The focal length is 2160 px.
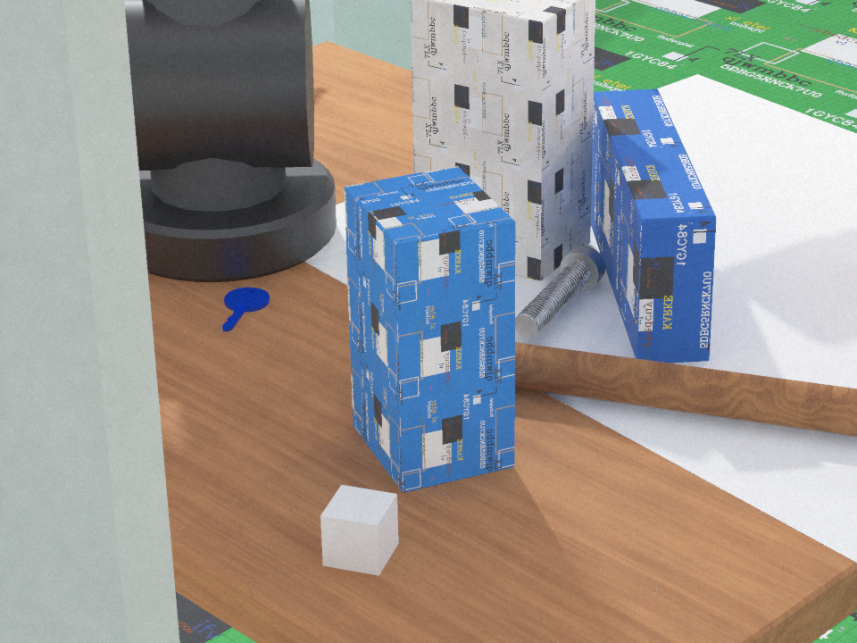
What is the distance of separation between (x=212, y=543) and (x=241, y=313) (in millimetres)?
237

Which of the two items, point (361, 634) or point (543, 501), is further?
point (543, 501)

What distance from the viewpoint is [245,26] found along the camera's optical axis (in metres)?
1.269

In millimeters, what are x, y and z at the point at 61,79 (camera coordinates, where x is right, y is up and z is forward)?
(-100, 66, 588)

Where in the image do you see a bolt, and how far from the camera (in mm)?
[561,289], 1248 mm

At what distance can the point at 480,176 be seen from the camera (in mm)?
1289

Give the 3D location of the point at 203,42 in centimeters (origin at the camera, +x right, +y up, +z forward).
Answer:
(-13.1, 16.3, 126.5)

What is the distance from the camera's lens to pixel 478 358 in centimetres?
107.5

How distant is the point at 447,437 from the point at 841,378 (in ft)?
0.792

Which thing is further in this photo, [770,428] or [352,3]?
[352,3]

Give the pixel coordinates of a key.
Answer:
(244, 304)

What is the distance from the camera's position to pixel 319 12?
2978 millimetres

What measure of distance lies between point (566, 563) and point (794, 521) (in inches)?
4.69

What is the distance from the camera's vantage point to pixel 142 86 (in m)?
1.263

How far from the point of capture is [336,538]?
3.373 feet

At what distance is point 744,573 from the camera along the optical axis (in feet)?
3.367

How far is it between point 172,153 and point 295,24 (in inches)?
4.18

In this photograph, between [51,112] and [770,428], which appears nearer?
[51,112]

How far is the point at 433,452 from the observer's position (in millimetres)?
1089
